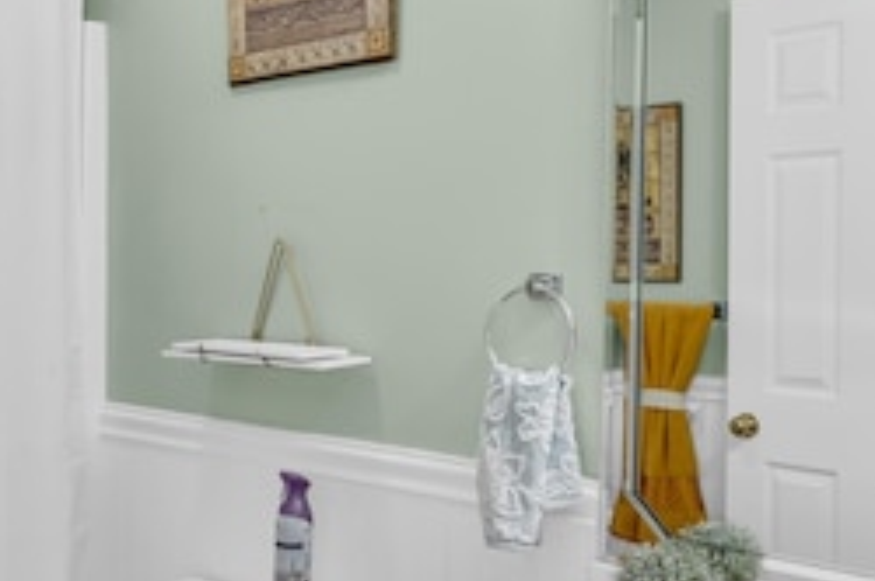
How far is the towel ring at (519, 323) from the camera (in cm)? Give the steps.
Endpoints: (530, 272), (530, 367)
Physical size ~ 12.9 cm
Apparent size = 367 - 272 = 95 px
Focal length ~ 1080 px
Distance = focal length * physical size / apparent size = 1080 * 12.9 / 95 = 146.7 cm
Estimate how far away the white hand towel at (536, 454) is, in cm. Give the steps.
Endpoints: (529, 368), (529, 548)
Physical size ~ 23.3 cm
Apparent size = 548 - 368 = 180 px
Distance = focal length * physical size / apparent size = 1080 * 23.3 / 180 = 139.8 cm
